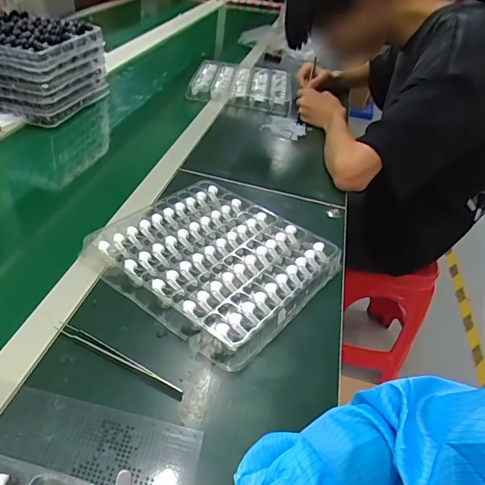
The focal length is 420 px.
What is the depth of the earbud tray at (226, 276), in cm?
55.0
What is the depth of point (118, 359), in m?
0.425
